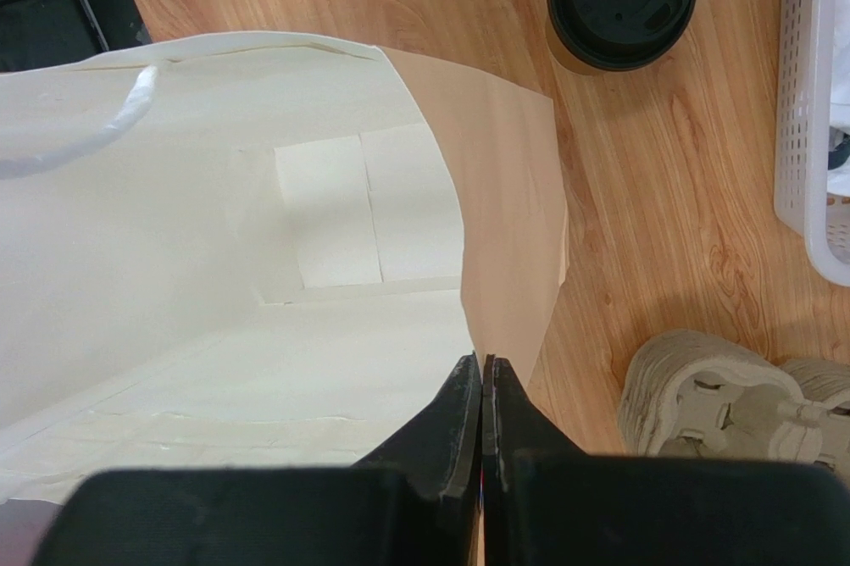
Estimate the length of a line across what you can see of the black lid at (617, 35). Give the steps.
True size ≈ 7.4 cm
Endpoints: (558, 35), (680, 35)
Apparent size = 680 − 558 = 122 px
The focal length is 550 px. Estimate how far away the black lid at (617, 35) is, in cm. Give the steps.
Depth = focal length × true size ÷ apparent size = 550 × 7.4 ÷ 122 = 33.4 cm
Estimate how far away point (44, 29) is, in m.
0.38
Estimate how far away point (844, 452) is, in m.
0.42
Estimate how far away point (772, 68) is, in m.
0.43
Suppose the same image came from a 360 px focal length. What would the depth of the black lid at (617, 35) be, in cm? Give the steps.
Depth = focal length × true size ÷ apparent size = 360 × 7.4 ÷ 122 = 21.8 cm
